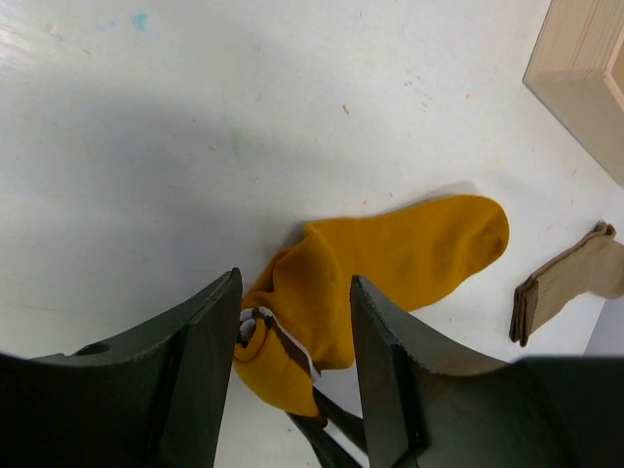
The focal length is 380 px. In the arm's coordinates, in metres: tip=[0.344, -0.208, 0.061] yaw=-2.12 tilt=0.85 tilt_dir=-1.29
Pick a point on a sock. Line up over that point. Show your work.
Sock: pixel (416, 251)
Where the gripper would land: (236, 248)
Offset right in the image ≈ 0.122 m
Offset up in the image ≈ -0.021 m
Image right, in the arm's axes = (cos(yaw), sin(yaw)) = (cos(-2.12), sin(-2.12)) = (-0.522, -0.853)
Image up, in the arm's axes = (-sin(yaw), cos(yaw)) = (0.853, -0.522)
Move = offset right × image right + offset up × image up = 0.122 × (-0.522, -0.853) + (-0.021) × (0.853, -0.522) = (-0.082, -0.093) m
Target = tip + move = (0.344, -0.208) + (-0.082, -0.093) = (0.262, -0.301) m
Length of the move = √((-0.082)² + (-0.093)²) = 0.124 m
Lined up already (within 0.02 m)? 0.124 ≥ 0.02, so no
